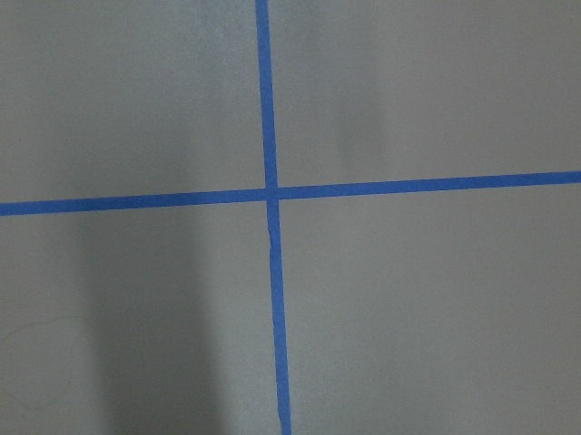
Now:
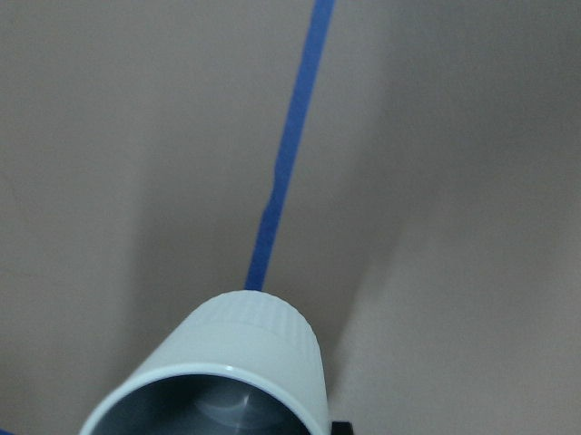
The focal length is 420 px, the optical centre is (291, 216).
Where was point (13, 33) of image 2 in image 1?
[69, 388]
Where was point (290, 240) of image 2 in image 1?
out of view
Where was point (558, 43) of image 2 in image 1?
[412, 290]
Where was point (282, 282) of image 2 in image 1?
out of view
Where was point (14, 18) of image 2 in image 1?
[67, 378]
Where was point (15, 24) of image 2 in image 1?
[70, 381]
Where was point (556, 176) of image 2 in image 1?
[438, 360]
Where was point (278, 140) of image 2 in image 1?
[274, 395]
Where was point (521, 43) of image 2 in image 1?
[393, 297]
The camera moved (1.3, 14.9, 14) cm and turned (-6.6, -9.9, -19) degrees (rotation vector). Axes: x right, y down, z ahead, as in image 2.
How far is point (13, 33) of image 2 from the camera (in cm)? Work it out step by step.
Match in image 1: (69, 388)
Lens distortion: small
Without the rotation = (69, 388) rotated by (6.6, 9.9, 19) degrees = (128, 263)
Shift in y = 263 - 33 = 230 px
Pixels from centre = 263 - 216 = 47 px
Depth = (focal length × move down - pixels from centre × move ahead) / shift = (420 × 14.9 - 47 × 14) / 230 = (6258 - 658) / 230 = 5600 / 230 = 24.3 cm
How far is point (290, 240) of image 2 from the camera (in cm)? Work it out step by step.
Match in image 1: out of view, so can't triangulate
Estimated depth ≈ 23.4 cm
